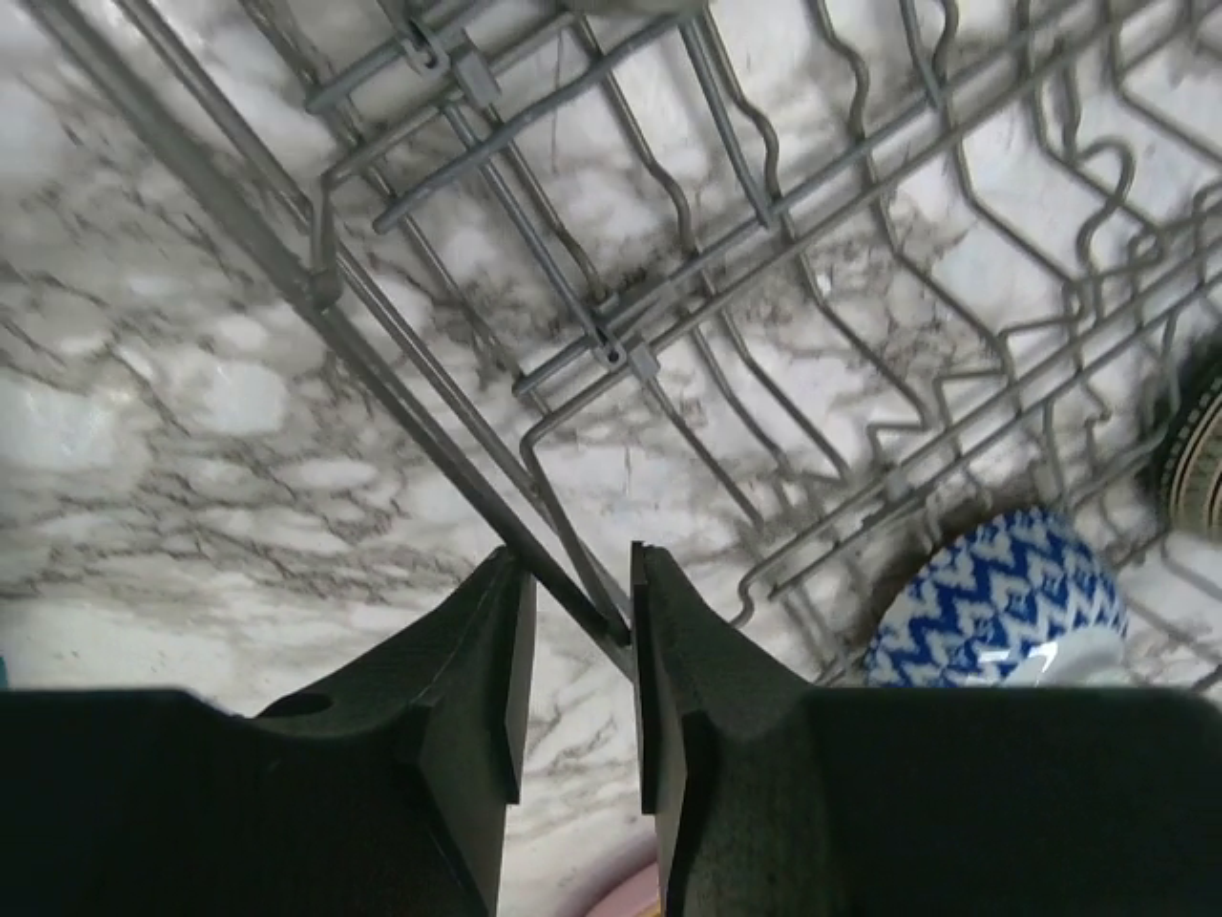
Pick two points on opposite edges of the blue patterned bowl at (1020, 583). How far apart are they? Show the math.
True span ≈ 9.6 cm
Opposite edges: (869, 648), (1103, 560)
Apparent span = √((1103 − 869)² + (648 − 560)²) = 250 px
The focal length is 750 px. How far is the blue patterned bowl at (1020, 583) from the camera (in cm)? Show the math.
Distance = focal length × true span ÷ apparent span = 750 × 9.6 ÷ 250 = 28.8 cm
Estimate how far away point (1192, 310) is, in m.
0.30
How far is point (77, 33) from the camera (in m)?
0.15
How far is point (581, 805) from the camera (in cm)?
32.2
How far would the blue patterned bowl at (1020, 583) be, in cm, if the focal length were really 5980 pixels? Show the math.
Distance = focal length × true span ÷ apparent span = 5980 × 9.6 ÷ 250 = 229.6 cm
